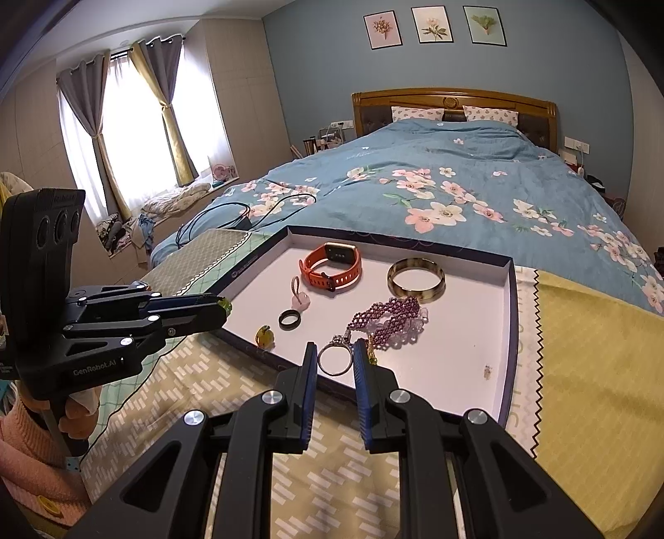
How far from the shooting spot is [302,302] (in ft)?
0.85

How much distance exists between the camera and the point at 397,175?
67.9cm

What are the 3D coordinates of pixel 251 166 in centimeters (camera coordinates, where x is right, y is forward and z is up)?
(-85.1, 233.3, 125.5)

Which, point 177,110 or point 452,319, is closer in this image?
point 452,319

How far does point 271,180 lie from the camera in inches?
43.43

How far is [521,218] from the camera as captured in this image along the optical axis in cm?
50.9

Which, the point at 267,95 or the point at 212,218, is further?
the point at 267,95

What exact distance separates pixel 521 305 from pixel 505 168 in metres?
1.00

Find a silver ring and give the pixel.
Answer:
(334, 360)

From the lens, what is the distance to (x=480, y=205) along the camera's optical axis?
0.55 meters

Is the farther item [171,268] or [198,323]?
[171,268]

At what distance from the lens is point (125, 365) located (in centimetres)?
9.4

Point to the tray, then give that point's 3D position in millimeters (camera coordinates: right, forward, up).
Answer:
(509, 332), at (144, 171, -37)

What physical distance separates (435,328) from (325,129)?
267.3cm

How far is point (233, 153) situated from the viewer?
2106 millimetres

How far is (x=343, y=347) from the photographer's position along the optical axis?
21.4 centimetres

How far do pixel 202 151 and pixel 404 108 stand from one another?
2.02 m

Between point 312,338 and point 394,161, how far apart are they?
790 mm

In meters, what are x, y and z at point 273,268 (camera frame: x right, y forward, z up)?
(-0.080, 0.331, 0.025)
